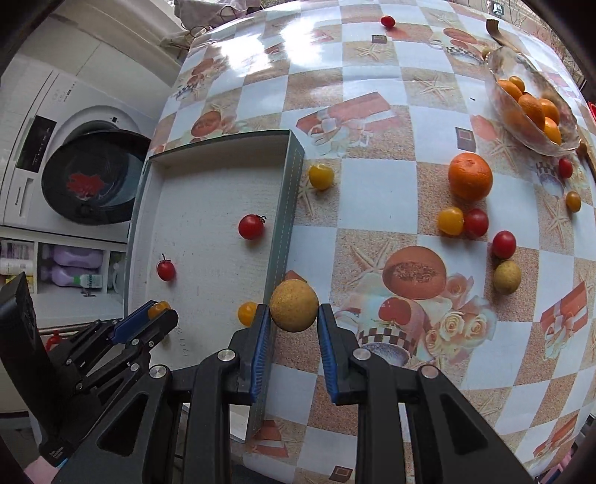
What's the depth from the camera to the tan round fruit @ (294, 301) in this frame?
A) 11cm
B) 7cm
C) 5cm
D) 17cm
A) 11cm
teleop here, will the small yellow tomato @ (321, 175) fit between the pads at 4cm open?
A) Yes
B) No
A) Yes
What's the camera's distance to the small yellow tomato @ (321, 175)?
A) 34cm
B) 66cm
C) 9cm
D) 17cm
D) 17cm
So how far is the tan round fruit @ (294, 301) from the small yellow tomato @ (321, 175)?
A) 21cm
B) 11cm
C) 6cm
B) 11cm
